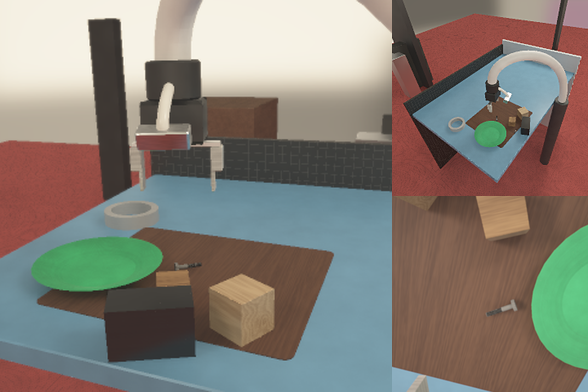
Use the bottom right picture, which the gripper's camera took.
Operator: how far left-right is the block @ (503, 209) relative to the hand
Answer in a sentence.
Robot: The left/right displacement of the block @ (503, 209) relative to the tool tip is 0.5 cm to the left.
Operator: How long is a straight line from the fingertips to the bolt @ (503, 308)? Answer in a sentence.
Robot: The distance separating the bolt @ (503, 308) from the fingertips is 11.1 cm.
Operator: I need the approach-axis distance from the fingertips to the block @ (503, 209). Answer in a sentence.
Robot: The gripper's remaining advance to be level with the block @ (503, 209) is 8.1 cm.
Operator: how far is the block @ (503, 209) off the gripper line vertically in the hand cam
Answer in a sentence.
Robot: The TCP, moving up or down in the tool frame to center on the block @ (503, 209), needs to go 11.1 cm up.
